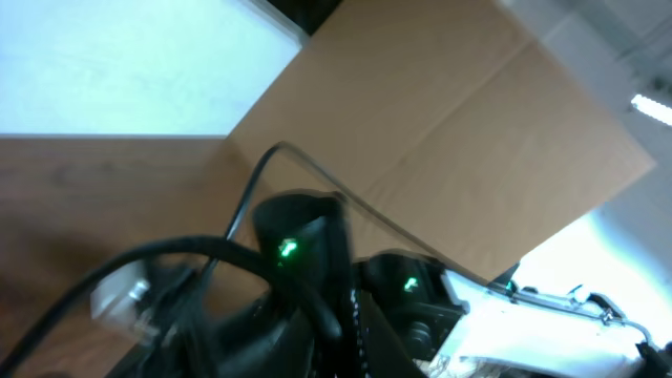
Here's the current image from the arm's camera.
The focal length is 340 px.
I need the actual distance from the spot at pixel <60, 228> to the spot at pixel <565, 208>, not the on-screen one. Give it in inches. Round it. Number only.
Answer: 40
I need the actual distance from the spot at pixel <597, 64> to the spot at pixel <113, 63>, not the on-screen one. Give it in inches. Round it. Number only.
Answer: 146
I need the actual distance from the spot at pixel <231, 78> to the spot at pixel <366, 228>, not the on-screen one. Give it in inches. Round it. Number only.
Answer: 21
What distance is the spot at pixel <231, 78> from the camera at? Give it in inches. Round it. Number only.
Answer: 32
